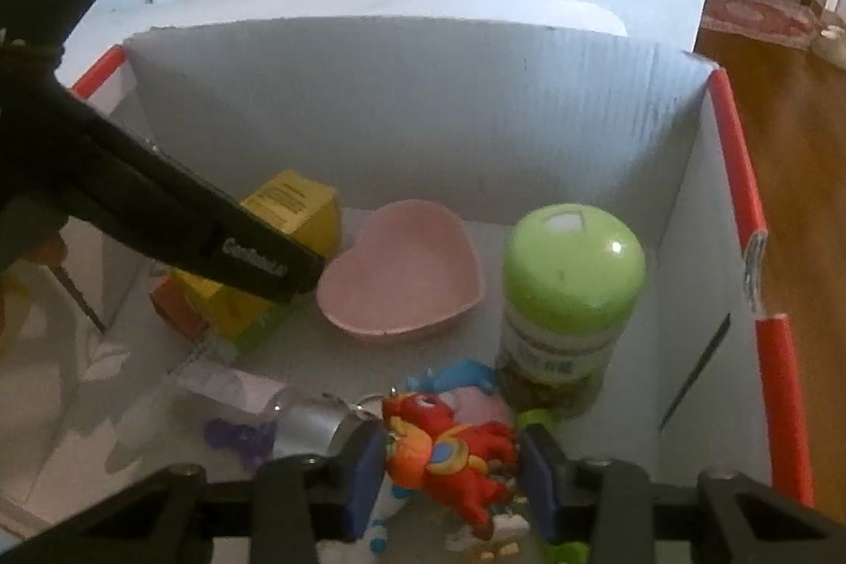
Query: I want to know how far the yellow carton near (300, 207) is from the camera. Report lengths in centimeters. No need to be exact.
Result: 23 centimeters
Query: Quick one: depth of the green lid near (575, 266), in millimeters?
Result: 163 millimeters
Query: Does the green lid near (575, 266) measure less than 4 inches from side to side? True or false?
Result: True
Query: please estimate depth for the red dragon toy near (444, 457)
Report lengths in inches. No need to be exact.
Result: 5 inches
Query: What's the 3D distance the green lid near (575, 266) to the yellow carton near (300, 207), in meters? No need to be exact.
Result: 0.12 meters
